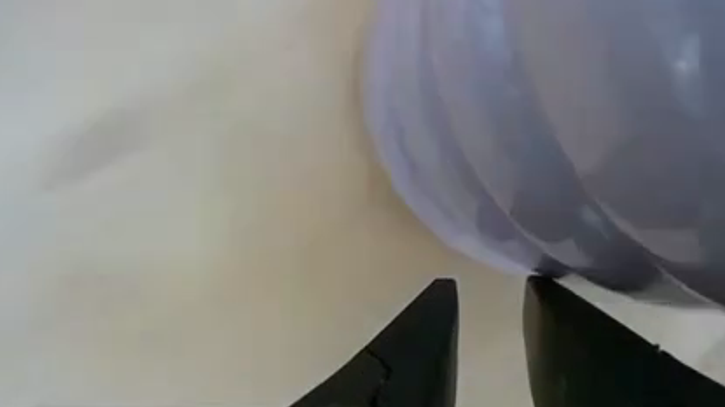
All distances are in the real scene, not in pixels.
dist point (149, 385) to point (98, 77): 0.070 m
point (203, 296) camera depth: 0.137 m
distance camera to point (131, 203): 0.133 m
Distance (point (62, 374), point (131, 203)): 0.041 m
